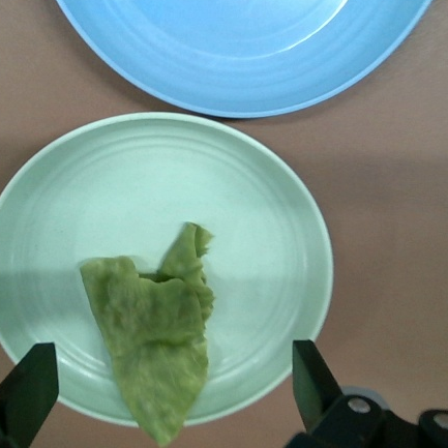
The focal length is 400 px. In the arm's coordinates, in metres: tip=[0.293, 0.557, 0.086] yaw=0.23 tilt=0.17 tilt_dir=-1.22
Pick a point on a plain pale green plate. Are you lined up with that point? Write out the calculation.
Plain pale green plate: at (113, 188)
Spot straight below the gripper: (179, 264)
Error right in the image ~ -0.038 m
Error up in the image ~ 0.046 m
Image right, in the arm's axes = (cos(yaw), sin(yaw)) = (cos(0.23), sin(0.23)) = (0.974, 0.228)
Image up, in the arm's axes = (-sin(yaw), cos(yaw)) = (-0.228, 0.974)
Move = error right * image right + error up * image up = -0.038 * (0.974, 0.228) + 0.046 * (-0.228, 0.974) = (-0.048, 0.036) m
Goal = tip + move = (0.293, 0.557) + (-0.048, 0.036) = (0.245, 0.593) m
Distance to move = sqrt((-0.048)**2 + 0.036**2) = 0.060 m
Lined up (within 0.02 m)? 0.060 >= 0.02, so no
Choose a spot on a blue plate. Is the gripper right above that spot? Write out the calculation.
Blue plate: at (244, 34)
Spot straight below the gripper: (179, 264)
Error right in the image ~ 0.037 m
Error up in the image ~ 0.128 m
Image right, in the arm's axes = (cos(yaw), sin(yaw)) = (cos(0.23), sin(0.23)) = (0.974, 0.228)
Image up, in the arm's axes = (-sin(yaw), cos(yaw)) = (-0.228, 0.974)
Move = error right * image right + error up * image up = 0.037 * (0.974, 0.228) + 0.128 * (-0.228, 0.974) = (0.007, 0.133) m
Goal = tip + move = (0.293, 0.557) + (0.007, 0.133) = (0.300, 0.690) m
Distance to move = sqrt(0.007**2 + 0.133**2) = 0.133 m
Lined up (within 0.02 m)? 0.133 >= 0.02, so no
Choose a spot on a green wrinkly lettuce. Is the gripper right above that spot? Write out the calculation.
Green wrinkly lettuce: at (150, 316)
Spot straight below the gripper: (179, 264)
Error right in the image ~ -0.018 m
Error up in the image ~ -0.027 m
Image right, in the arm's axes = (cos(yaw), sin(yaw)) = (cos(0.23), sin(0.23)) = (0.974, 0.228)
Image up, in the arm's axes = (-sin(yaw), cos(yaw)) = (-0.228, 0.974)
Move = error right * image right + error up * image up = -0.018 * (0.974, 0.228) + (-0.027) * (-0.228, 0.974) = (-0.011, -0.030) m
Goal = tip + move = (0.293, 0.557) + (-0.011, -0.030) = (0.282, 0.527) m
Distance to move = sqrt((-0.011)**2 + (-0.030)**2) = 0.032 m
Lined up (within 0.02 m)? 0.032 >= 0.02, so no
